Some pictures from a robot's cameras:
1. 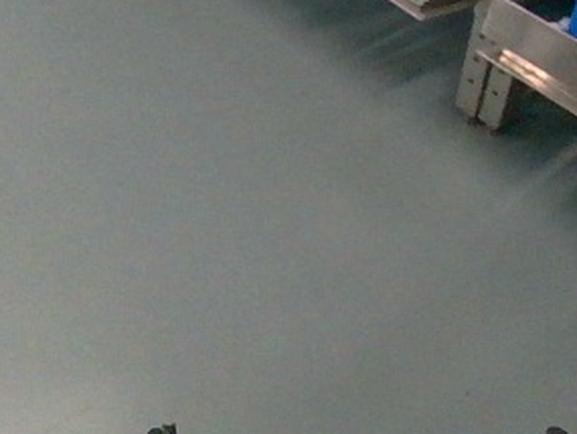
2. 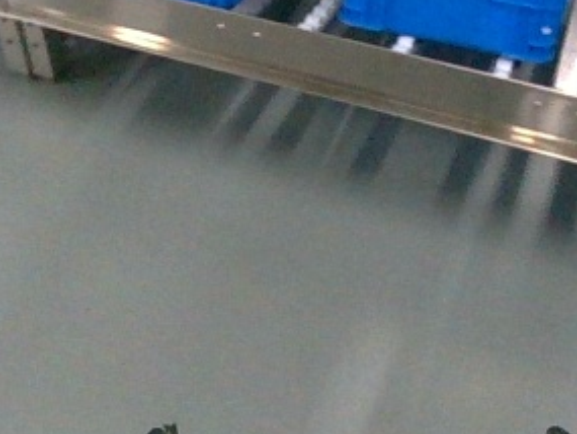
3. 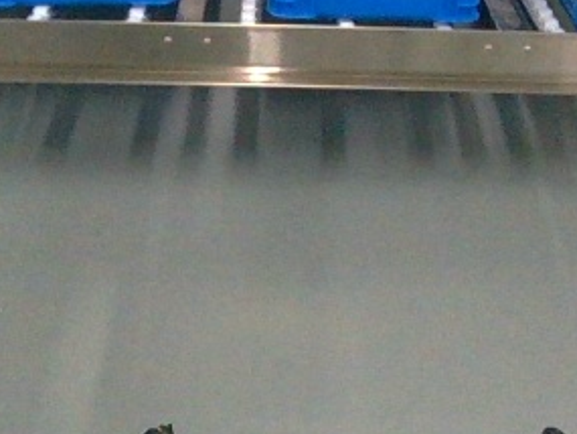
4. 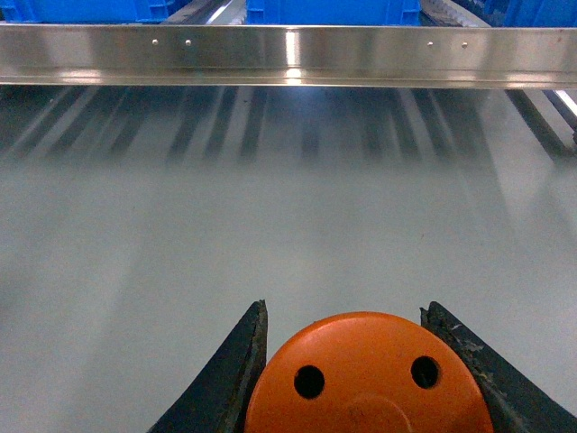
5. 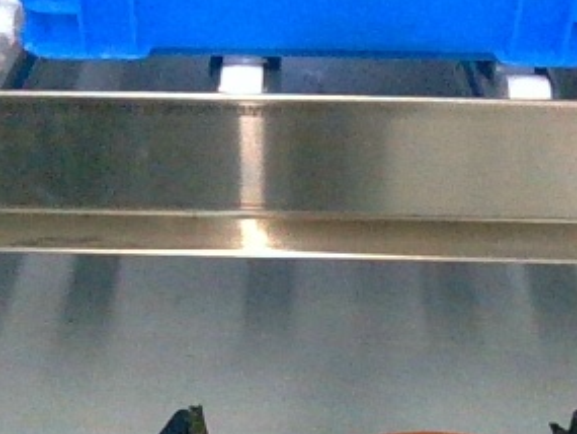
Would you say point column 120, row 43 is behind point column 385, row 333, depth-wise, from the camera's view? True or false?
false
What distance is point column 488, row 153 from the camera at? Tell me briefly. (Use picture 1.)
About 158 cm from the camera.
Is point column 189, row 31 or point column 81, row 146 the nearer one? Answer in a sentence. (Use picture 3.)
Point column 189, row 31 is closest.
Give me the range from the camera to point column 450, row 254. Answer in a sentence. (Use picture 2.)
I'd estimate 138 cm.
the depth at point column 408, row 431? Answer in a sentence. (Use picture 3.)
Point column 408, row 431 sits about 114 cm away.
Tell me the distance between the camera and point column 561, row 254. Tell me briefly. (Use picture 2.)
139 cm.
